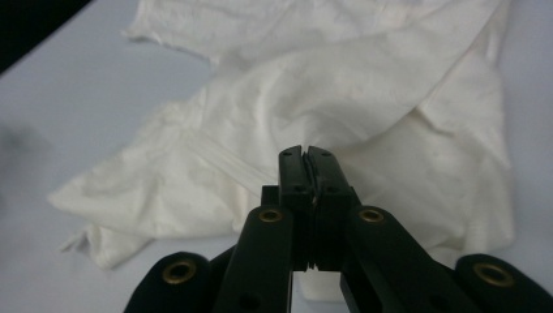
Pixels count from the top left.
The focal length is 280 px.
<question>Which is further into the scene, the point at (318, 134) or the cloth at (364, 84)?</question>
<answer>the cloth at (364, 84)</answer>
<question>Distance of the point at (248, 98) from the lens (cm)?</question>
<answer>18.8 cm</answer>
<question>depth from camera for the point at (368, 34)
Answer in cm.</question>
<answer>21.9 cm</answer>
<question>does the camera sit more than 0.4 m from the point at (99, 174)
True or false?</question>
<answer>false</answer>
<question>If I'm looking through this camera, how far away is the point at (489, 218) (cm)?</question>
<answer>12.9 cm</answer>
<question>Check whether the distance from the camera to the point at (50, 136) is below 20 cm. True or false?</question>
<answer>false</answer>
